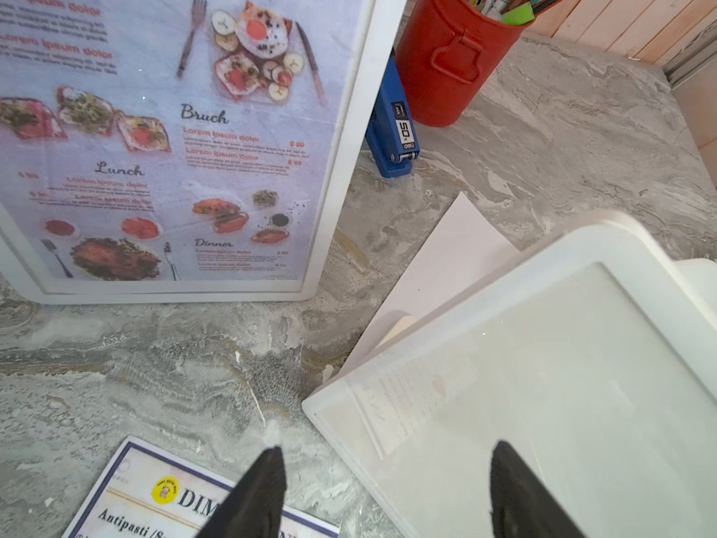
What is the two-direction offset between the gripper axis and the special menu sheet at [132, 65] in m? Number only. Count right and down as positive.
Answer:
[-0.086, -0.086]
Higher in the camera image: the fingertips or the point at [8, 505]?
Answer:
the fingertips
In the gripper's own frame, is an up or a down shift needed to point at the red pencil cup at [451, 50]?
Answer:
up
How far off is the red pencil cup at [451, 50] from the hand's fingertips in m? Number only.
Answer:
0.288
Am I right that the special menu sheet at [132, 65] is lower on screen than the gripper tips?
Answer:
no
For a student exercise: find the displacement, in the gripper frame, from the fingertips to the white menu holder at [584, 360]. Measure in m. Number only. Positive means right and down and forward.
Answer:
[0.062, -0.009, 0.025]
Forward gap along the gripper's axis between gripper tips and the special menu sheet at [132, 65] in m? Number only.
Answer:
0.074
